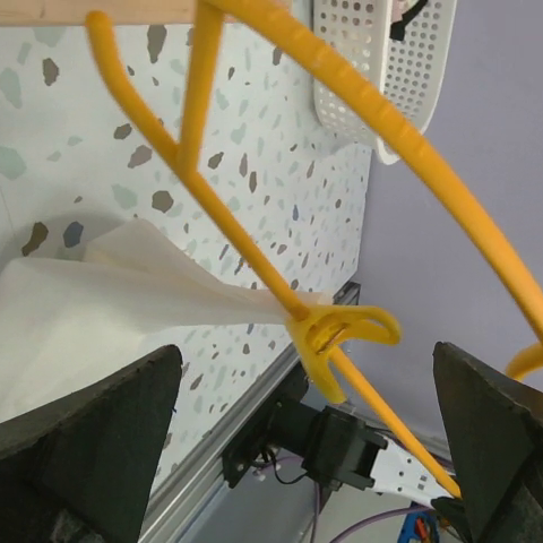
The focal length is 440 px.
jaw tips to the yellow clip at (328, 327) forward along the tool axis: 14 millimeters
lateral gap from the fingertips to the yellow clip at (328, 327): 7 millimeters right
